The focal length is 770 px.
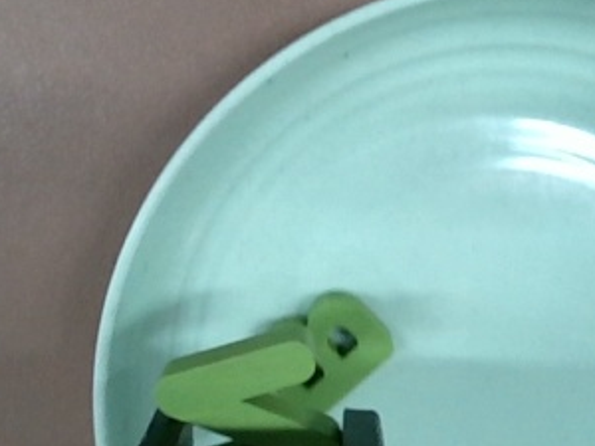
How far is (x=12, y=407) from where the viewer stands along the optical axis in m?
0.211

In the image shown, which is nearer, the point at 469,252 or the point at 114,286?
the point at 114,286

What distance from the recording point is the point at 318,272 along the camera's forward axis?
0.196 metres

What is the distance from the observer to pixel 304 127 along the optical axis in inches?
7.28

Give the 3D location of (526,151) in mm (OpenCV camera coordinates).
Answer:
(58, -18, 191)

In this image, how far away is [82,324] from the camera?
207 millimetres

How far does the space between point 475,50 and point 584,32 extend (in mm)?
25

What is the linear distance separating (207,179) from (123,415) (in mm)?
60

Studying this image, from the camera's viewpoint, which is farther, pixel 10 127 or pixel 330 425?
pixel 10 127

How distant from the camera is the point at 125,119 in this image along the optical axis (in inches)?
7.81

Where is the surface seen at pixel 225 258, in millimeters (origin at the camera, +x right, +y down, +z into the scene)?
(-18, 9, 194)

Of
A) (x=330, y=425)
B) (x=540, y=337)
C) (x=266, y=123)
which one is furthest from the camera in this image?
(x=540, y=337)

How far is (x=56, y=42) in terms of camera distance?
0.641 ft

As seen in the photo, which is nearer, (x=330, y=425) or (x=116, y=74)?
(x=330, y=425)

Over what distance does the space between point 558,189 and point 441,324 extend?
4.6 centimetres

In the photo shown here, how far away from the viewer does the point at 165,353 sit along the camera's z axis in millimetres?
194

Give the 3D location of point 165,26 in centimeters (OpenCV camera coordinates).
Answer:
(-3.4, -5.0, 19.5)

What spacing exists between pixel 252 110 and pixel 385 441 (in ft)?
0.309

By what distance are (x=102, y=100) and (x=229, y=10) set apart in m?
0.040

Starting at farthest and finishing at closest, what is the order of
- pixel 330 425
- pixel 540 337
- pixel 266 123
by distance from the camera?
pixel 540 337
pixel 266 123
pixel 330 425

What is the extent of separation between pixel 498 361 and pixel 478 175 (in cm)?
4.9

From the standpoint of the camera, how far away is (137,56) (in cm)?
19.6

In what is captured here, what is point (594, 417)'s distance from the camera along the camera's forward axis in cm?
20.3
